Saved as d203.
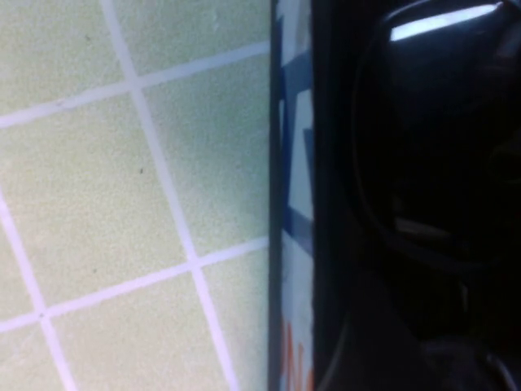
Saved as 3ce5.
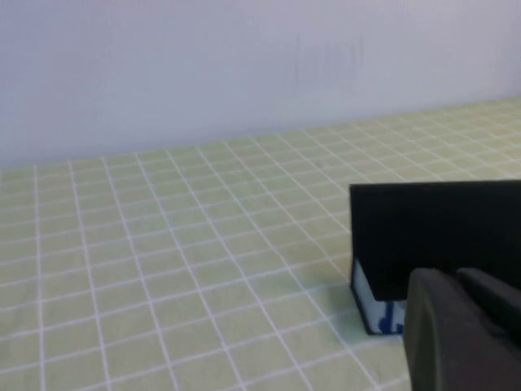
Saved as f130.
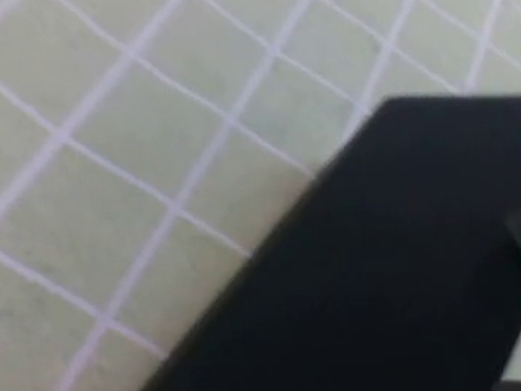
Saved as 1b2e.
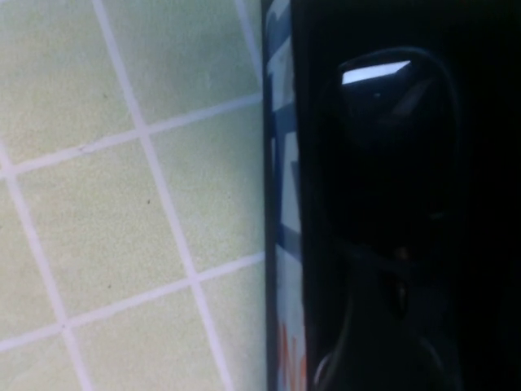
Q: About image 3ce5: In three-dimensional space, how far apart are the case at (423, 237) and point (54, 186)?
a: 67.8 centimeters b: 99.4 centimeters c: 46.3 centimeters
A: c
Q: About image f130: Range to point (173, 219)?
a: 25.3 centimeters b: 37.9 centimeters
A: a
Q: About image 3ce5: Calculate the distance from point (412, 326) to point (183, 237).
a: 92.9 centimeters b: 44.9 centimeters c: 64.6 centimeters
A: b
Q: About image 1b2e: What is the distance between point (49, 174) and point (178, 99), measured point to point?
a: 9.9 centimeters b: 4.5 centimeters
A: b
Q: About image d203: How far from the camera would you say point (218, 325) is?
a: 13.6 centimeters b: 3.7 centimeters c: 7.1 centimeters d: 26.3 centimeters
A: a
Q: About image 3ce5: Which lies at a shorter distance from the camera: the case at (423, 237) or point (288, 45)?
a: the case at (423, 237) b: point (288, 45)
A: a
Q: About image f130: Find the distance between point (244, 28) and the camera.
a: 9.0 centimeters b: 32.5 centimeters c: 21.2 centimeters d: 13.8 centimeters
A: b
